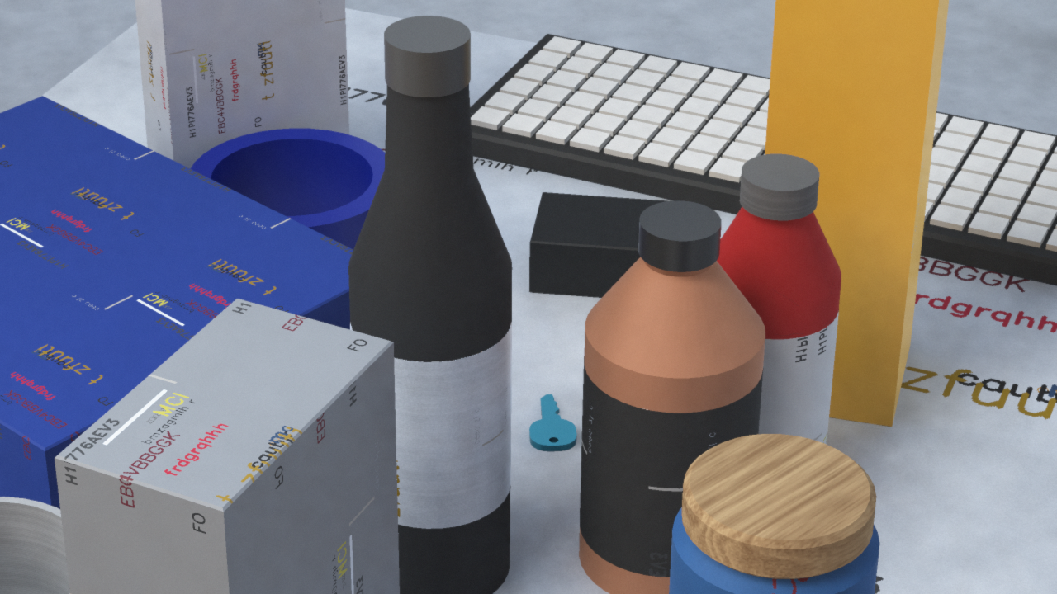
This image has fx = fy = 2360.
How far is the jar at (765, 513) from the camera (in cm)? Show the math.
Physical size ≈ 6.0 cm
Endpoints: (678, 513), (874, 513)
Apparent size = 874 - 678 = 196 px
Distance = focal length · physical size / apparent size = 2360 · 6.0 / 196 = 72.2 cm
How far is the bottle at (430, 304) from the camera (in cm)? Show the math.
Physical size ≈ 5.9 cm
Endpoints: (350, 304), (511, 304)
Apparent size = 511 - 350 = 161 px
Distance = focal length · physical size / apparent size = 2360 · 5.9 / 161 = 86.5 cm
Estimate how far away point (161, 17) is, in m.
1.097
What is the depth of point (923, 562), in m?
0.942
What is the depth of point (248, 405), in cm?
74.7
